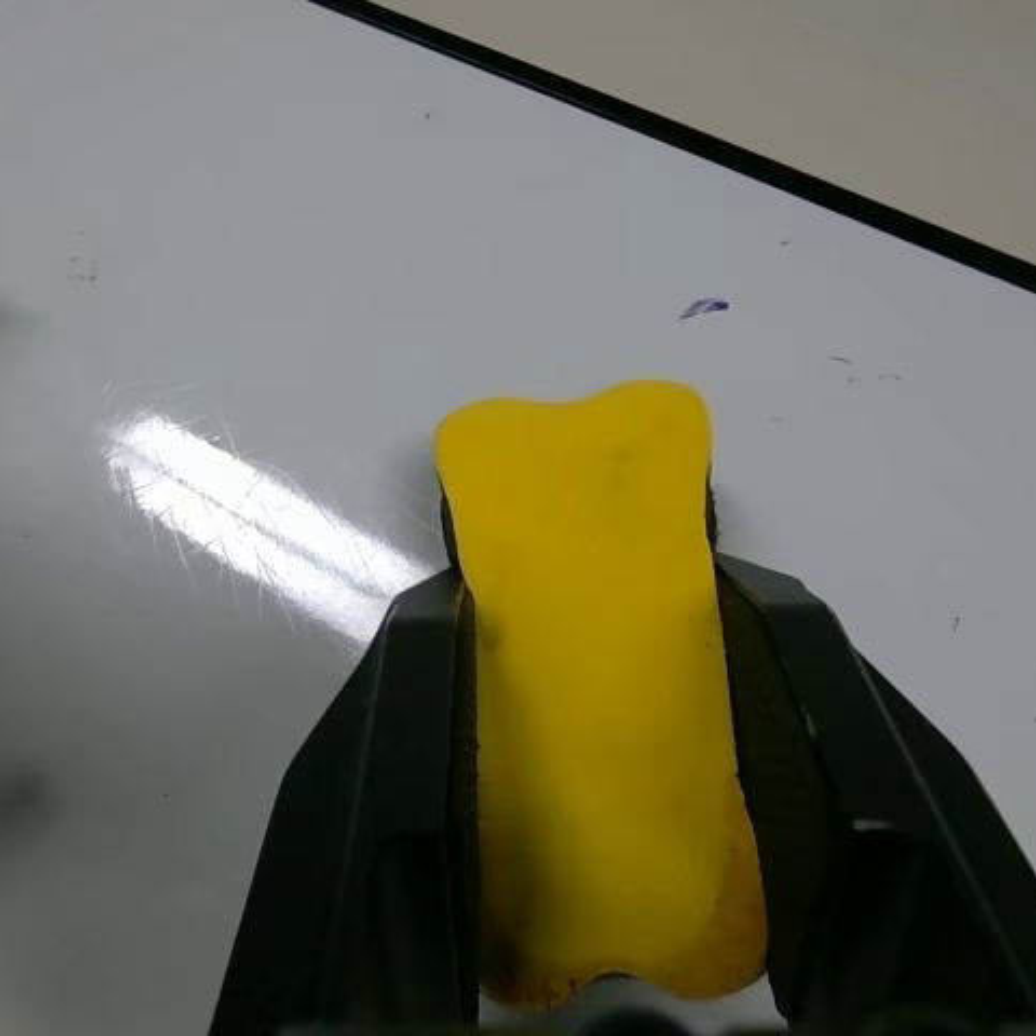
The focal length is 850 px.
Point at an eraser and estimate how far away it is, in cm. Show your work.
Position in the image: (583, 648)
Opposite edges: (574, 403), (628, 972)
Span in pixels = √((628 − 574)² + (972 − 403)²) = 572 px
Physical span ≈ 6.4 cm
Depth = focal length × physical span ÷ span in pixels = 850 × 6.4 ÷ 572 = 9.5 cm
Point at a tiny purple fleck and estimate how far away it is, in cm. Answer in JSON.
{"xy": [702, 305], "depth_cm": 13.6}
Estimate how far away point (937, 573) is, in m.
0.121
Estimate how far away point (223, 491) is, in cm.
12.5
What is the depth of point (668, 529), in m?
0.097
